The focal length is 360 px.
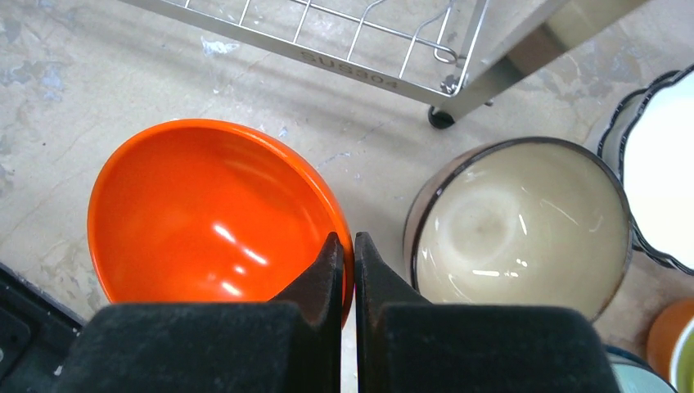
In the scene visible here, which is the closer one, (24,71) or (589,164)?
(589,164)

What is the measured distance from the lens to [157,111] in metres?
0.288

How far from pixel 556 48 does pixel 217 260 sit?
0.176 m

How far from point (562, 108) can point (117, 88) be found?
0.365 metres

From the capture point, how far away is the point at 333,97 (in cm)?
28.8

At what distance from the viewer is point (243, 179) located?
16.2 centimetres

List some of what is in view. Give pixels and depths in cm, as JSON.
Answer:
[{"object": "tan bowl", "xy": [515, 221], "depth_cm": 24.2}, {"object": "orange bowl", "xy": [205, 213], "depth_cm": 16.9}]

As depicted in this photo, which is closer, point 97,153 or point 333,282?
point 333,282

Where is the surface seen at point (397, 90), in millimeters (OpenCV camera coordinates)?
(29, -74, 233)

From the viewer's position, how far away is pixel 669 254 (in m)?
0.233

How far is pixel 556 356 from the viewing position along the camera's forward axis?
3.1 cm

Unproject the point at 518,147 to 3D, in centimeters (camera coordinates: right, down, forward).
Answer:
(8.5, -2.8, 18.2)

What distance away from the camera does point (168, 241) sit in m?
0.165

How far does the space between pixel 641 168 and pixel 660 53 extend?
129 mm

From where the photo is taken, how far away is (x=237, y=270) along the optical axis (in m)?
0.176

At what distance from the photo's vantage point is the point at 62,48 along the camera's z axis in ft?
0.937

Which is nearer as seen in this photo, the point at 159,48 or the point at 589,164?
the point at 589,164

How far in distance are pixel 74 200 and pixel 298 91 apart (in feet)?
0.679
